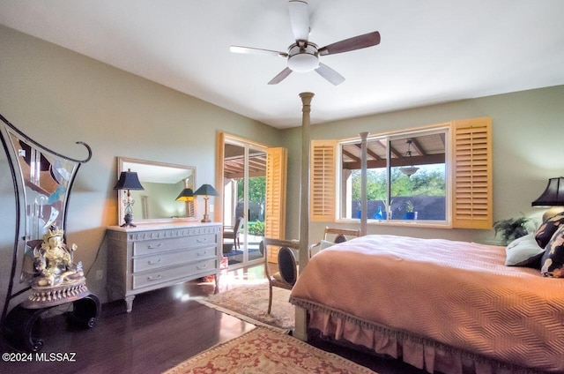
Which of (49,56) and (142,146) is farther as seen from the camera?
(142,146)

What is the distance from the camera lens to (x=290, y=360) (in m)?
2.06

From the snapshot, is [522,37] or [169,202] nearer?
[522,37]

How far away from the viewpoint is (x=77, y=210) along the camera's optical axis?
2961 mm

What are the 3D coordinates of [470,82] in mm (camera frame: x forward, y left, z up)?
(3459, -2460, 1365)

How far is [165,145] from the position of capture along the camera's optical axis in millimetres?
3795

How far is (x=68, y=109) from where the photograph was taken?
2900 millimetres

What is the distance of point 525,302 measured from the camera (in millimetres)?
1505

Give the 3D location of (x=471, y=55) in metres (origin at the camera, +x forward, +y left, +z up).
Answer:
(2.82, -2.01, 1.40)

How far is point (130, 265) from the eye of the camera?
2930mm

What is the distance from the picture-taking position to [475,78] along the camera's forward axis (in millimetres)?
3334

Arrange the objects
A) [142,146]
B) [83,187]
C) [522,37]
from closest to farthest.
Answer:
[522,37]
[83,187]
[142,146]

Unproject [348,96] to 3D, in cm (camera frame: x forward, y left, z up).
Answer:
(405, -102, 138)

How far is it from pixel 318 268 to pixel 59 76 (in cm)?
335

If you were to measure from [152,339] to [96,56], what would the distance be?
10.1 feet

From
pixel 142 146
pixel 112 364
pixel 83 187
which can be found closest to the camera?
pixel 112 364

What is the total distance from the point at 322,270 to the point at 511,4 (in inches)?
103

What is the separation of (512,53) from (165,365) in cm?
436

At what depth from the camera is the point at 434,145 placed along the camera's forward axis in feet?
14.6

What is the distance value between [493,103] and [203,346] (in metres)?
4.83

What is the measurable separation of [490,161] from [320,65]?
9.92 ft

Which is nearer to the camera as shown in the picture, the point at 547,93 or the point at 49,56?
the point at 49,56

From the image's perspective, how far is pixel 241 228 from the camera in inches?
200
